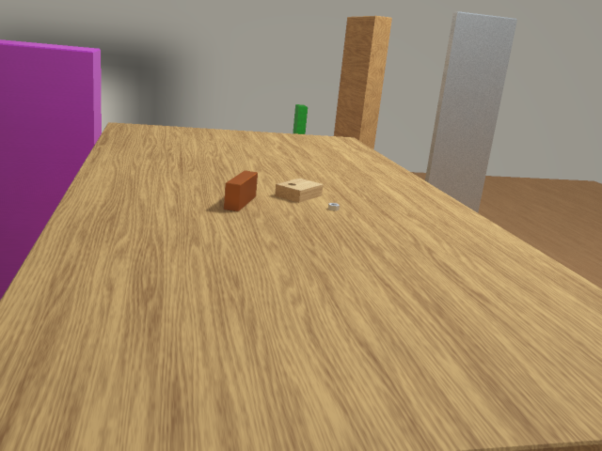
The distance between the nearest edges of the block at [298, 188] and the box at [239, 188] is 36 millimetres.
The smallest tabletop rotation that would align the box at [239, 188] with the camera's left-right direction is 78 degrees.
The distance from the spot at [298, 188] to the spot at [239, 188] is 135 millimetres.
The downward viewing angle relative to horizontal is 18 degrees.
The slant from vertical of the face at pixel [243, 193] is 0 degrees.
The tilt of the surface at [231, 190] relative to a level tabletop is 90 degrees.
